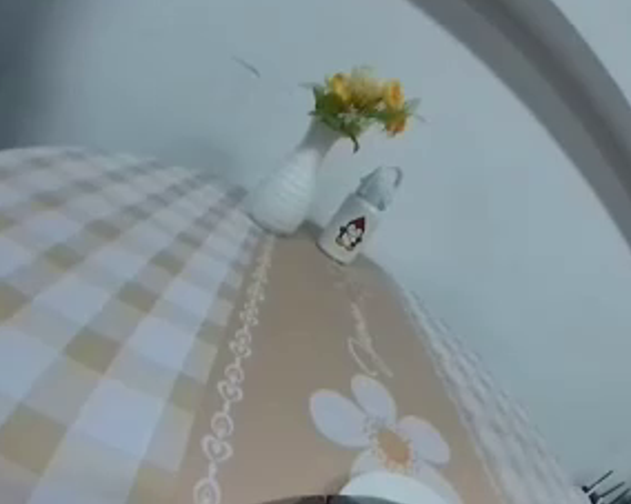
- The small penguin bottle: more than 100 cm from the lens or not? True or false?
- False
